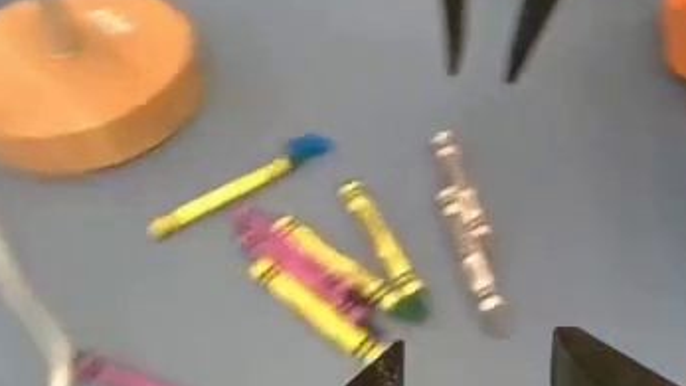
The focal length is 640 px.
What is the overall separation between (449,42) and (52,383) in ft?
0.749

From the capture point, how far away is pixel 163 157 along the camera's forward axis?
14.76 inches

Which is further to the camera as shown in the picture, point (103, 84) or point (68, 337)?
point (103, 84)

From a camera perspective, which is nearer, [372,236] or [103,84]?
[372,236]

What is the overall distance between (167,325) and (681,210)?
0.887 ft

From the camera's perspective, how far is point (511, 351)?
0.920ft

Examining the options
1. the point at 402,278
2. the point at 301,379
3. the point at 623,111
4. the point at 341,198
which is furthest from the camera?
the point at 623,111

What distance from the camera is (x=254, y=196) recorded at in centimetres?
35.2

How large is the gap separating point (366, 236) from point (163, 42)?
17.4cm

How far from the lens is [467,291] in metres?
0.304

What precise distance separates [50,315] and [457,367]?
0.189 meters

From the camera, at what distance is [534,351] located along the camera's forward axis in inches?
11.01

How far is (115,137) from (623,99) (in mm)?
300

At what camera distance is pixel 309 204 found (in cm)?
34.6

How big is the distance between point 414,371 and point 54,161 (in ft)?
0.733

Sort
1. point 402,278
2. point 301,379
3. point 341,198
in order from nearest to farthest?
point 301,379 < point 402,278 < point 341,198

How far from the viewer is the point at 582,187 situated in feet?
1.133

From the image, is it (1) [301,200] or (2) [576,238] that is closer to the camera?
(2) [576,238]

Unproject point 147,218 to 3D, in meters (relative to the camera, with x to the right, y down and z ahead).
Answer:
(-0.101, 0.014, 0.345)

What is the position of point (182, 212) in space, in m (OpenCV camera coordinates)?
(-0.081, 0.011, 0.338)

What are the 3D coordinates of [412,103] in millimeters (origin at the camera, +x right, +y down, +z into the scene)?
(43, -54, 397)

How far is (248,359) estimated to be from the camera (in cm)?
28.6

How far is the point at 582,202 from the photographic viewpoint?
337mm
